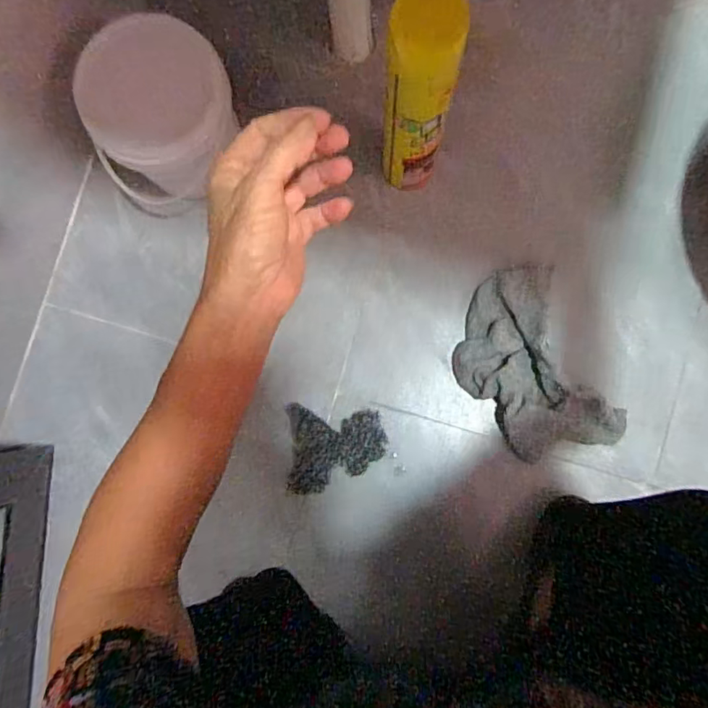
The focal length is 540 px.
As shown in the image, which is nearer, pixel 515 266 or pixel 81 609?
pixel 81 609

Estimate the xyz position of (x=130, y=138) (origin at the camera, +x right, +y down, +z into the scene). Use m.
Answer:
(-0.236, -0.228, 0.573)

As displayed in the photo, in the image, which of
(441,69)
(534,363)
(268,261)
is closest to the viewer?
(268,261)

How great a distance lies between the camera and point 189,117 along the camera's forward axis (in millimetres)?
576

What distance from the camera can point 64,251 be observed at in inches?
27.56

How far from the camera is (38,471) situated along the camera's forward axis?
2.078 feet

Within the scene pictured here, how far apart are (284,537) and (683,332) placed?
548 mm

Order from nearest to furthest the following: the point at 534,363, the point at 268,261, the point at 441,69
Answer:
1. the point at 268,261
2. the point at 441,69
3. the point at 534,363

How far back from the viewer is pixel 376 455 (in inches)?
24.94

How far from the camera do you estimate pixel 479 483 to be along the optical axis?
2.147 ft

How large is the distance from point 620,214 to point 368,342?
0.343 meters

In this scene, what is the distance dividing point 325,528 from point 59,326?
0.431 metres

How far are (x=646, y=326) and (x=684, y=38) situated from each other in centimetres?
36.7

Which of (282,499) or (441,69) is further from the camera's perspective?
(282,499)

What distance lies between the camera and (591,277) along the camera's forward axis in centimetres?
66.0

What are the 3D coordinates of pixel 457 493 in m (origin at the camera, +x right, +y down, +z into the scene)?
(0.126, 0.169, 0.659)

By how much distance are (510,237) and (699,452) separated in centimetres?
34.2

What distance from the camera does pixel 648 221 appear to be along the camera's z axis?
0.658 metres

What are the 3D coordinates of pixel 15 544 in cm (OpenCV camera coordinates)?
(-38.0, 21.4, 60.9)

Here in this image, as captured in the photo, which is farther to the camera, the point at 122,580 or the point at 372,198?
the point at 372,198

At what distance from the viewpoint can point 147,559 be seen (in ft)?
0.984

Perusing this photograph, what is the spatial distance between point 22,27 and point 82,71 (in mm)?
94

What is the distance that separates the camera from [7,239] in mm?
630
